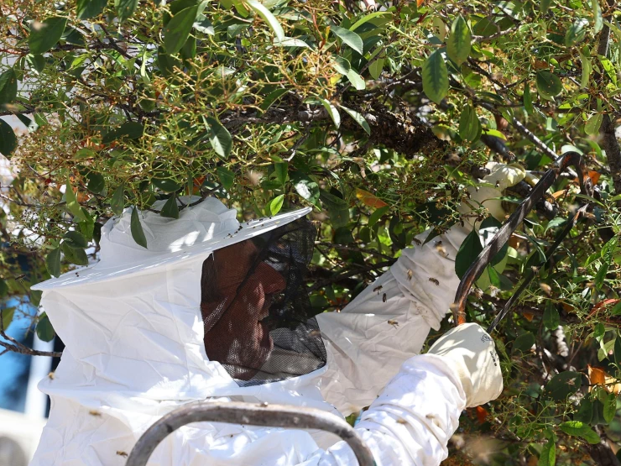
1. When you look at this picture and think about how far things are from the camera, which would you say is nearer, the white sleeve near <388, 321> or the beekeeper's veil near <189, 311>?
the beekeeper's veil
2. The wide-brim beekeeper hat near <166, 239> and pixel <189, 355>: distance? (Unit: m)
0.18 m
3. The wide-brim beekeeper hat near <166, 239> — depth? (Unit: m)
1.82 m
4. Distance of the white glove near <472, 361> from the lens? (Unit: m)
1.84 m
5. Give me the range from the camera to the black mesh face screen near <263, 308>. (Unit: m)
1.88 m
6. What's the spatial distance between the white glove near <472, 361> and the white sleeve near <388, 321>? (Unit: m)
0.23 m
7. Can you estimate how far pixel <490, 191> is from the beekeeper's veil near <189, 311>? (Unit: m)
0.47 m
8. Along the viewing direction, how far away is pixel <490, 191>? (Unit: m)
1.96 m
